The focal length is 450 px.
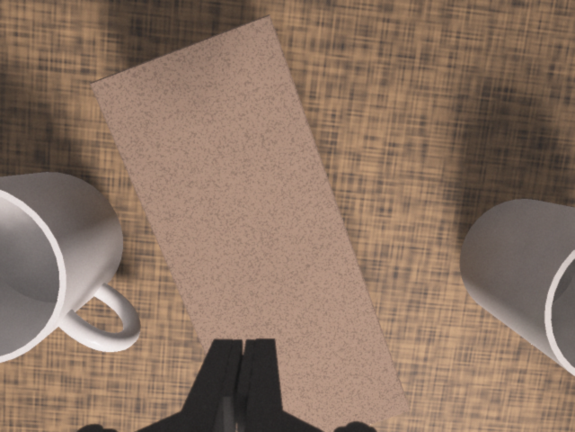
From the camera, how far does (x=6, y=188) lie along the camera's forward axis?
214 millimetres

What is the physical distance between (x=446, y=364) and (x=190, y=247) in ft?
0.681

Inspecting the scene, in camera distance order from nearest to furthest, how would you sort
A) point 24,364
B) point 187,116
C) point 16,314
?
point 187,116, point 16,314, point 24,364

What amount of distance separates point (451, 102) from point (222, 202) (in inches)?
6.68

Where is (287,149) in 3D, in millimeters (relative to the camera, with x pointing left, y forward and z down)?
(0, 221, -32)

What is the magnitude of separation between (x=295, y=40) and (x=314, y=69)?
2.2 cm

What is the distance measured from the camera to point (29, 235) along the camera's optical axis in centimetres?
29.2

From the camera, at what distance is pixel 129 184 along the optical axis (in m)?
0.294

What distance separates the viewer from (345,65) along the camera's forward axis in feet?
0.947

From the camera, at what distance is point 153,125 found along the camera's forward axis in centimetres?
21.7

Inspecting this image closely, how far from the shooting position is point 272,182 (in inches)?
8.78

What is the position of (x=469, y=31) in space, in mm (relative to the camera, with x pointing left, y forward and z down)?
(-116, 289, -118)

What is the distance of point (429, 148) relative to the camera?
299 millimetres

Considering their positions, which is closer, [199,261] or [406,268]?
[199,261]

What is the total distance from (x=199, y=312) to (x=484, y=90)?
226 mm

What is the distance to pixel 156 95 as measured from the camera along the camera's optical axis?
0.215 meters

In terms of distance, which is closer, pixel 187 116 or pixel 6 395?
pixel 187 116
